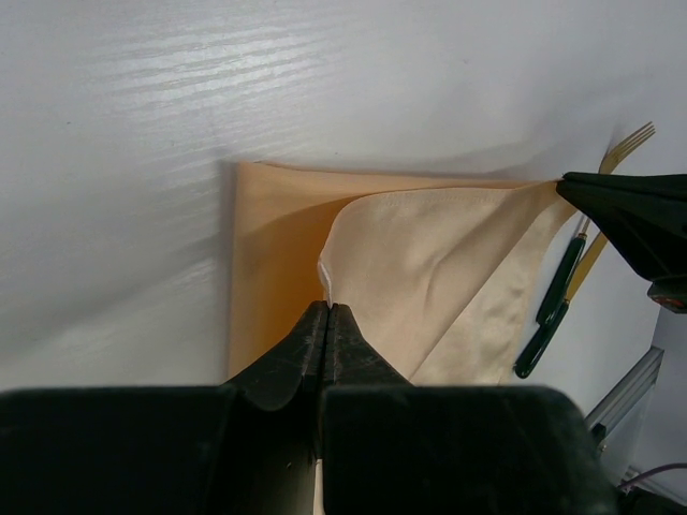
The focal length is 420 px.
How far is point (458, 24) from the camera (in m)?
0.21
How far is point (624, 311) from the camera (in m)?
0.52
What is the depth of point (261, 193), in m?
0.17
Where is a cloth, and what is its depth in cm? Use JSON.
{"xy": [433, 258], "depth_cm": 25.2}
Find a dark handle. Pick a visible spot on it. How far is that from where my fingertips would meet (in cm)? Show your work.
Where the fingertips would meet: pixel (330, 309), depth ≈ 14.9 cm
Dark handle: pixel (530, 354), depth ≈ 36.9 cm
Ahead = object depth - fingertip depth = 36.9 - 14.9 = 22.0 cm
Right of the fingertips ≈ 16.9 cm
Down from the fingertips ≈ 6.4 cm
Straight-line distance = √(ahead² + right² + down²) = √(22.0² + 16.9² + 6.4²) = 28.5 cm
